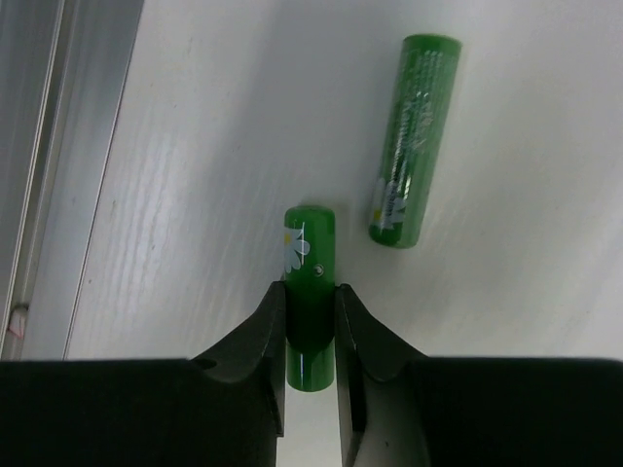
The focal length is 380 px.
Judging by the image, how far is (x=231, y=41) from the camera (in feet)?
0.42

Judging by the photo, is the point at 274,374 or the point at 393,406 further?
the point at 274,374

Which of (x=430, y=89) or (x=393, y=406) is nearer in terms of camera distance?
(x=393, y=406)

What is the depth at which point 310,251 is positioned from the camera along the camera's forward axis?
0.416 feet

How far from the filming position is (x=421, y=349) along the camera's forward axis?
15.4 cm

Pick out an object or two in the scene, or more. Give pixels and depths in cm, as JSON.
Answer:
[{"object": "loose green tube", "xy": [414, 141], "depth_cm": 12.6}, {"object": "white bench", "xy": [195, 146], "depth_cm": 13.7}, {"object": "clamped green tube", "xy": [311, 253], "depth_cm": 12.7}, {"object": "glossy green cylindrical tube", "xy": [310, 292], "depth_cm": 12.9}, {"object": "edge rail", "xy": [58, 146], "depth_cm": 13.9}]

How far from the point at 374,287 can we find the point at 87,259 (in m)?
0.11

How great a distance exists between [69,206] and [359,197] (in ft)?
0.36

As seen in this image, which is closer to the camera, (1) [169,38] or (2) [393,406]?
(2) [393,406]

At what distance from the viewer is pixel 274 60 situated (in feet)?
0.42

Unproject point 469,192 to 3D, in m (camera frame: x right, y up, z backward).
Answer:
(0.055, 0.017, -0.139)

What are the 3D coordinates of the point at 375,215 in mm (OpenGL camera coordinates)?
(20, 8, -134)

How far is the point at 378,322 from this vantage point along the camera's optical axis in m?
0.10

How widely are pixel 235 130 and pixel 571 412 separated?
127mm

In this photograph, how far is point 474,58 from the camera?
0.13 meters

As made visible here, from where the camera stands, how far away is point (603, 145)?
0.14 m

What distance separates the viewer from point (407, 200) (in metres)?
0.13

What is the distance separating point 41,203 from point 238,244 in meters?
0.08
